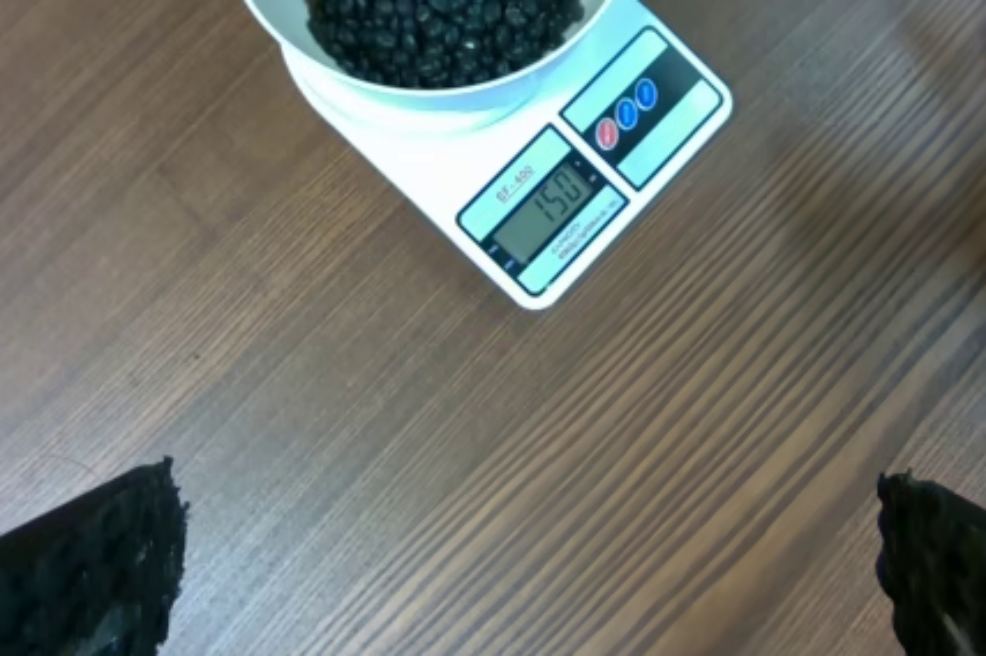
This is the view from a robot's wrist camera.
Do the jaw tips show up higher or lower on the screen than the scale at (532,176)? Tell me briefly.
The jaw tips are lower in the picture.

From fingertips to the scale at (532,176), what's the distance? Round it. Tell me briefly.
Approximately 27 cm.

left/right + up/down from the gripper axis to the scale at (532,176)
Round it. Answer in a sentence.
The gripper should go 1 cm left and 6 cm down.

